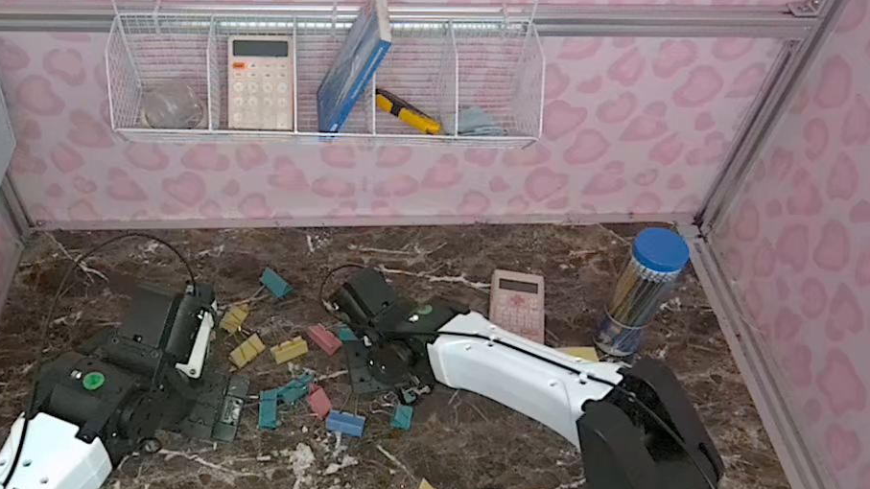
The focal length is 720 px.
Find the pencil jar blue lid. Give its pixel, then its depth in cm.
(659, 254), 92.7 cm
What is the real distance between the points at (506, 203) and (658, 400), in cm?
74.0
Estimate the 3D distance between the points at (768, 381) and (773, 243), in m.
0.216
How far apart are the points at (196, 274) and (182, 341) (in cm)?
57.7
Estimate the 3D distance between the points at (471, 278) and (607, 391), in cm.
60.6
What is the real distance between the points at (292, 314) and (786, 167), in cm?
77.9
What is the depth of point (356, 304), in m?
0.783
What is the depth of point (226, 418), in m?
0.714
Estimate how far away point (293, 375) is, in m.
1.040
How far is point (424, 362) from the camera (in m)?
0.695
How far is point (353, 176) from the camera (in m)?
1.206
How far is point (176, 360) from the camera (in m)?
0.604
